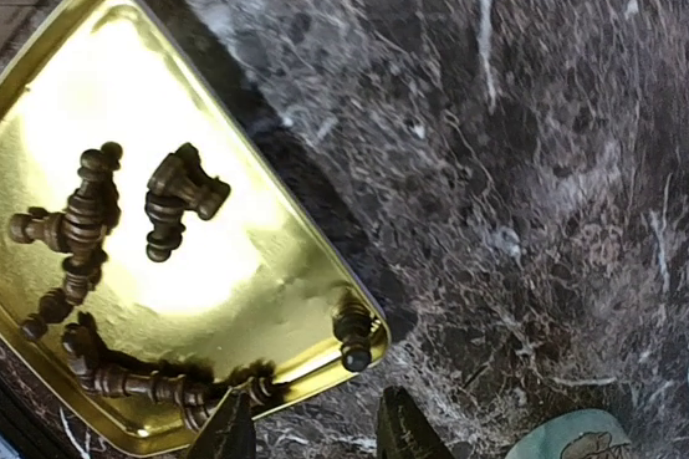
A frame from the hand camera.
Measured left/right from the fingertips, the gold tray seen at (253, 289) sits 2.5 centimetres to the left.
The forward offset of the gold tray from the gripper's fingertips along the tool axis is 6.8 centimetres.
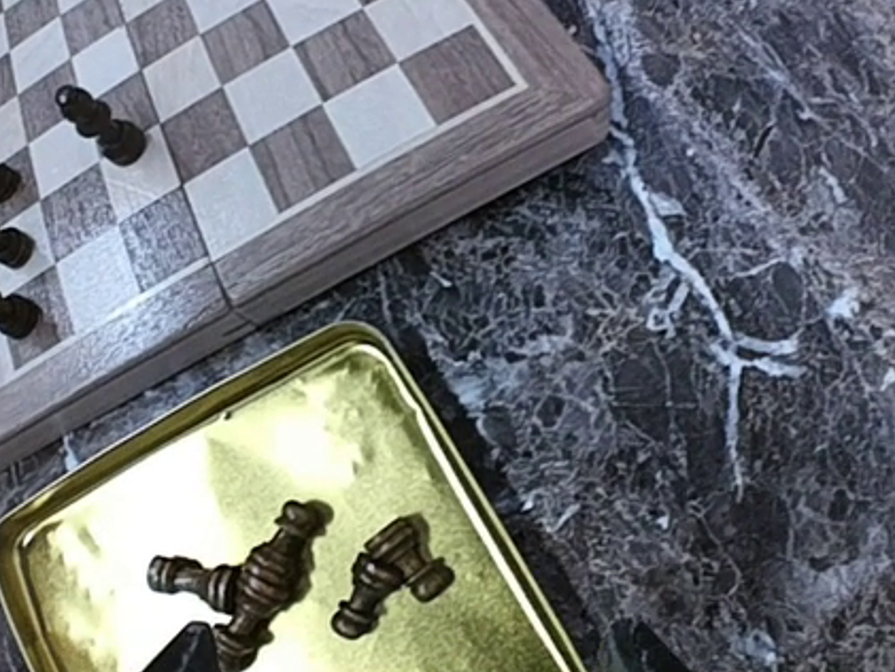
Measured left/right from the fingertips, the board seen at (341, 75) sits 2.5 centimetres to the left.
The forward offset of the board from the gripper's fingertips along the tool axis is 19.5 centimetres.
